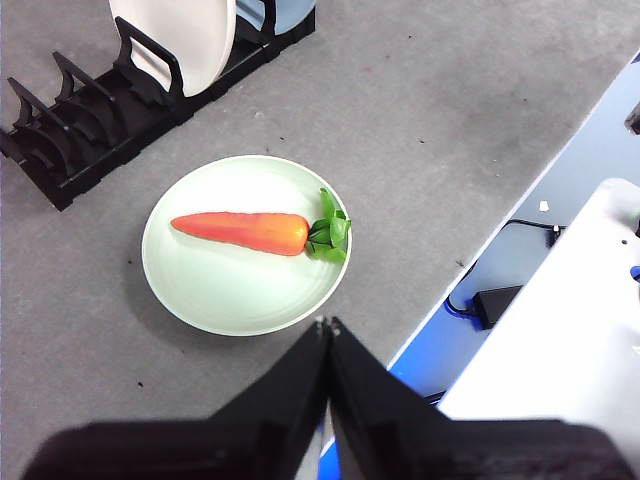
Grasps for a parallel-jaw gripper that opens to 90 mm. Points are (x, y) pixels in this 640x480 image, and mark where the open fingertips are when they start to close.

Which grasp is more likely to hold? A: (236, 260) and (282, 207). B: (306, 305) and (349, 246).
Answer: A

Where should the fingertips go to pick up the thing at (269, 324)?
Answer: [[240, 253], [264, 210]]

